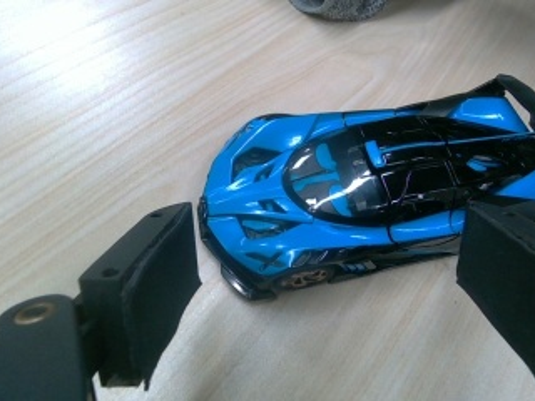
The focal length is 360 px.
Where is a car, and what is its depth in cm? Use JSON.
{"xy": [340, 189], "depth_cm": 12.9}
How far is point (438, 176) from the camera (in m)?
0.127
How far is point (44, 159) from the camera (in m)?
0.152
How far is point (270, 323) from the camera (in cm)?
12.9
